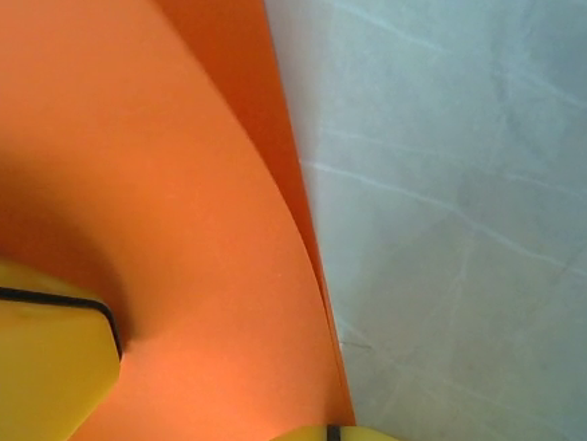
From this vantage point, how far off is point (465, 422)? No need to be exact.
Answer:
0.08 metres
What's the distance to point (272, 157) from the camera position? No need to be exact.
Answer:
0.08 metres
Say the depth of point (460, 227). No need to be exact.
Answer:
0.07 metres
